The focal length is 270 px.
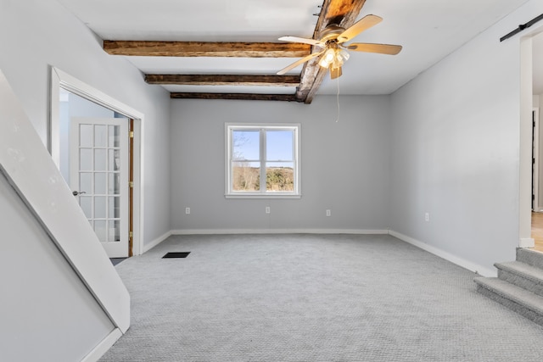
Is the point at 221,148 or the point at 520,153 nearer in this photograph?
the point at 520,153

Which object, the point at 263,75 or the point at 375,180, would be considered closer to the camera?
the point at 263,75

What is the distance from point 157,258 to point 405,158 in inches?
171

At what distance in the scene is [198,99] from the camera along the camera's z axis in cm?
519

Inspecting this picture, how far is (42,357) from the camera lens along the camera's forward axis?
1246 mm

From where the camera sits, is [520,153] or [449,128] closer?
[520,153]

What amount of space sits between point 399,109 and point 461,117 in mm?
1662

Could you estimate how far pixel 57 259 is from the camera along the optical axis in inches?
54.3

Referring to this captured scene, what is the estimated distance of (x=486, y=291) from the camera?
8.12ft

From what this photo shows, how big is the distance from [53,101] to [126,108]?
130 cm

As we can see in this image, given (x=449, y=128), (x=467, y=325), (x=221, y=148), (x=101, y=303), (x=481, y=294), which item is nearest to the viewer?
(x=101, y=303)

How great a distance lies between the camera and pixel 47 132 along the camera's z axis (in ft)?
7.29

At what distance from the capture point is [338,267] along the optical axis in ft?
10.8

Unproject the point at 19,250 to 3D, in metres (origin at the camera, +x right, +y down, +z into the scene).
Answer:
(-1.11, 0.31, 1.17)

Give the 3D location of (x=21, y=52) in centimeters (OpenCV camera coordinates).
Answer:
(-185, -95, 197)

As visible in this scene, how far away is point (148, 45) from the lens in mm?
3150

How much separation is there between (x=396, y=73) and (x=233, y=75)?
2553 mm

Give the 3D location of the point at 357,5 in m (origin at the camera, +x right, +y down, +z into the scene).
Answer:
(0.72, -1.46, 2.21)

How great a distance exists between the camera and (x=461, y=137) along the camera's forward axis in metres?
3.34

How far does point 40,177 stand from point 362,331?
7.10ft

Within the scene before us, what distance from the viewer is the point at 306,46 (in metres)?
3.06

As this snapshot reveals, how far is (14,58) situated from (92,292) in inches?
69.2

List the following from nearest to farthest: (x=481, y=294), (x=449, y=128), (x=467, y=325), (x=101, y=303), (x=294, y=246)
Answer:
1. (x=101, y=303)
2. (x=467, y=325)
3. (x=481, y=294)
4. (x=449, y=128)
5. (x=294, y=246)
